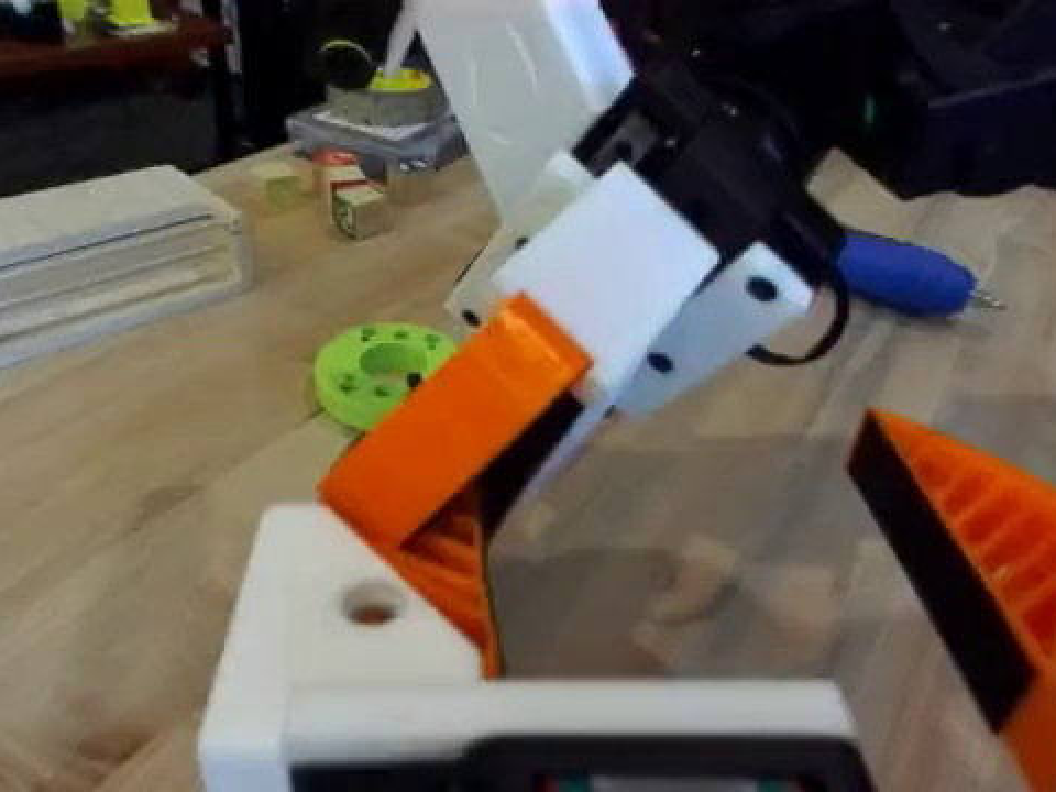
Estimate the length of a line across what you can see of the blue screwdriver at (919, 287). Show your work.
Real size ≈ 4.5 cm
Opposite edges: (910, 315), (931, 252)
Size in the image = sqrt((931 - 910)^2 + (315 - 252)^2) = 66 px
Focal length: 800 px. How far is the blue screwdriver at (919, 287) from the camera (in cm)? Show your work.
Depth = focal length * real size / size in the image = 800 * 4.5 / 66 = 54.5 cm
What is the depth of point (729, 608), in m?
0.360
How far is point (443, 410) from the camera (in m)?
0.131
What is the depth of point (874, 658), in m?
0.343
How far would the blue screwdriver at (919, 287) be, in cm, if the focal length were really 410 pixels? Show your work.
Depth = focal length * real size / size in the image = 410 * 4.5 / 66 = 28.0 cm
